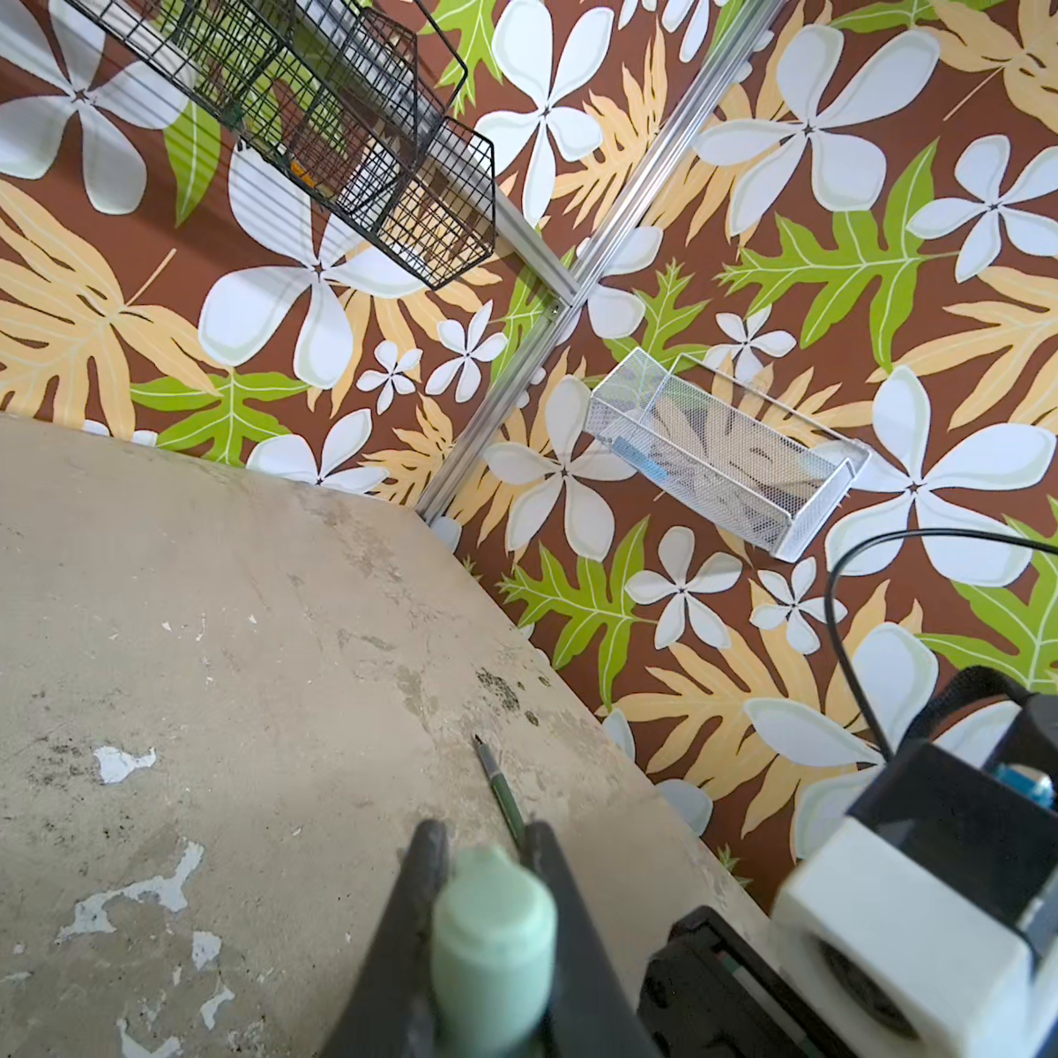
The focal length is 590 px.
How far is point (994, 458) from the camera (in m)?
0.60
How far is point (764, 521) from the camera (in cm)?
64.3
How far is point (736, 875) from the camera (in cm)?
69.5
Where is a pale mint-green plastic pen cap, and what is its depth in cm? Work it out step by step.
Position in the image: (494, 912)
Edge pixels: (431, 950), (553, 955)
Apparent span = √((553 - 431)² + (955 - 950)²) = 122 px
Real span ≈ 1.4 cm
Depth = focal length · real span / apparent span = 590 · 1.4 / 122 = 6.8 cm
